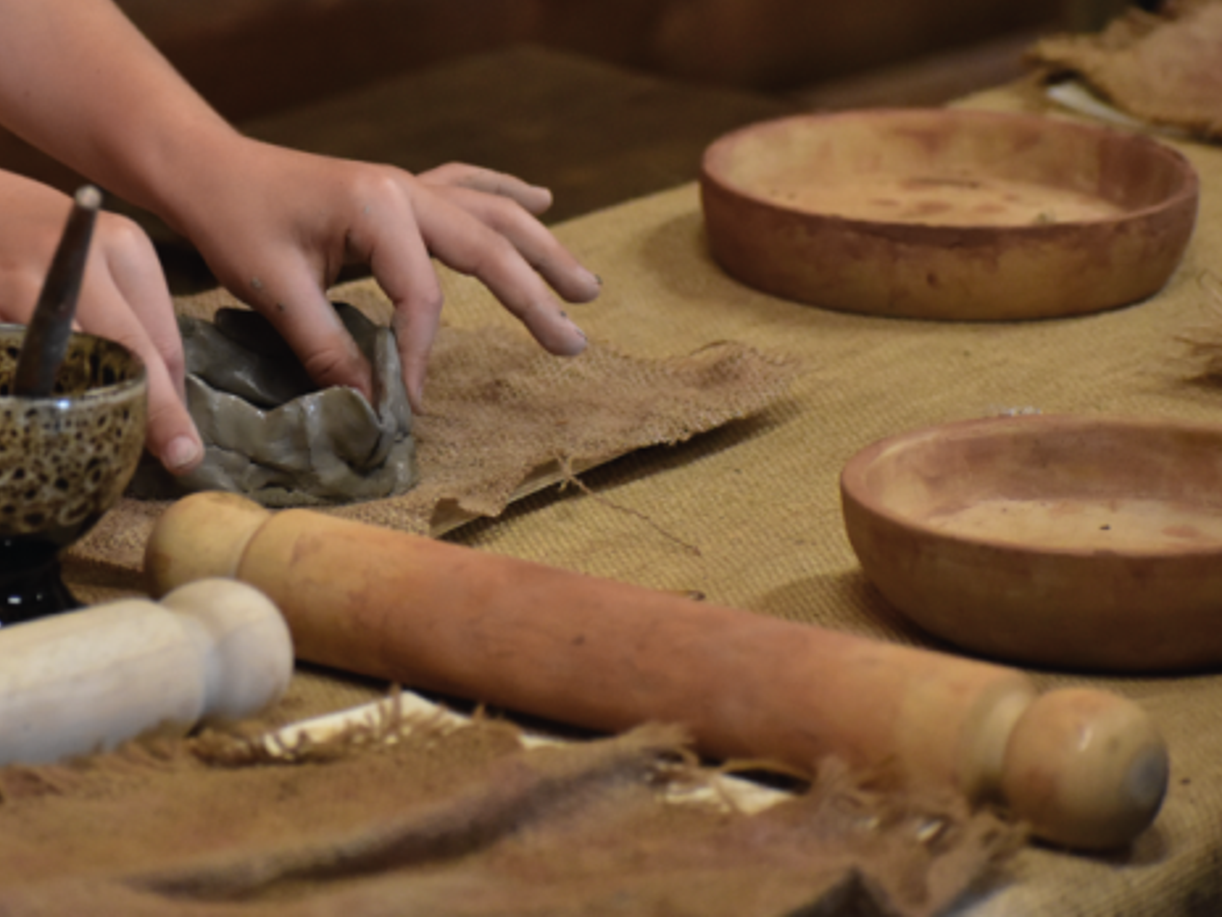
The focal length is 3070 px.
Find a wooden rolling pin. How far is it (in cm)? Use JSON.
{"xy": [678, 667], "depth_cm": 84.0}
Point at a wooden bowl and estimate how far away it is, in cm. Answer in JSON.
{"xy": [946, 212], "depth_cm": 128.3}
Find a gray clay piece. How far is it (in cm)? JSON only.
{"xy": [288, 417], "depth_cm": 99.9}
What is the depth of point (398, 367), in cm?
104.1
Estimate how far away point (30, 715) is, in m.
0.81
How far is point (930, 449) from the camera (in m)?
0.97
